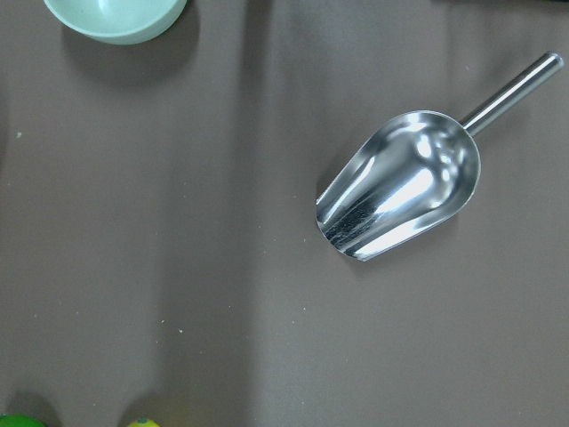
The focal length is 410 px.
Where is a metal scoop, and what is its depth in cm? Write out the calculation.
Location: (412, 177)
Opposite edges: (410, 112), (477, 183)
Size in pixels = √((477 − 410)² + (183 − 112)²) = 98 px
Physical size ≈ 8.0 cm
Depth = focal length × physical size / size in pixels = 410 × 8.0 / 98 = 33.5 cm
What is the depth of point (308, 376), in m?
0.377
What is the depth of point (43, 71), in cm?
39.8
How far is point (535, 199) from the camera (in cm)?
37.8
